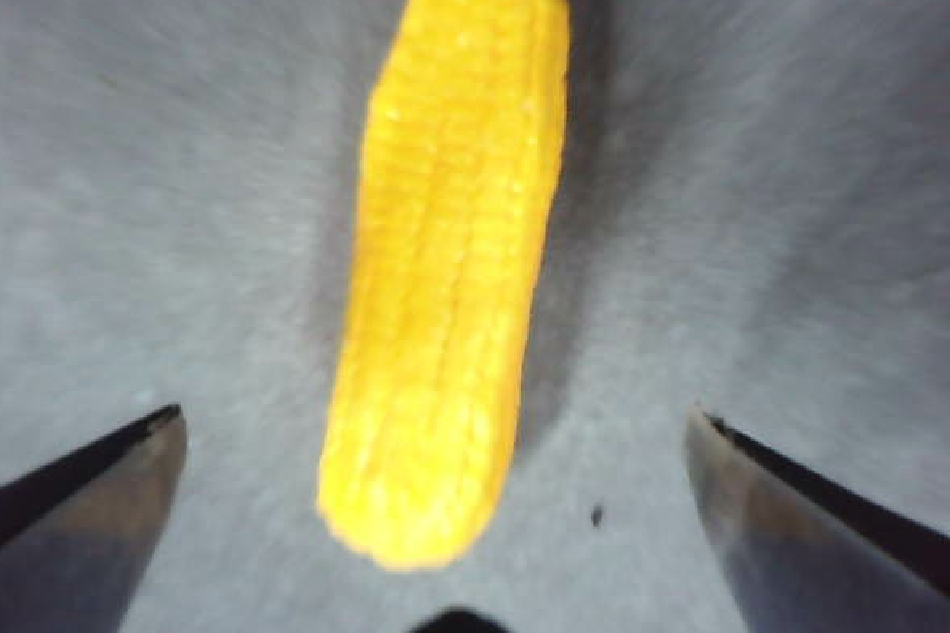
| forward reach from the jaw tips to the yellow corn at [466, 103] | 29 mm |
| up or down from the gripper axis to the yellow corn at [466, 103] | up |
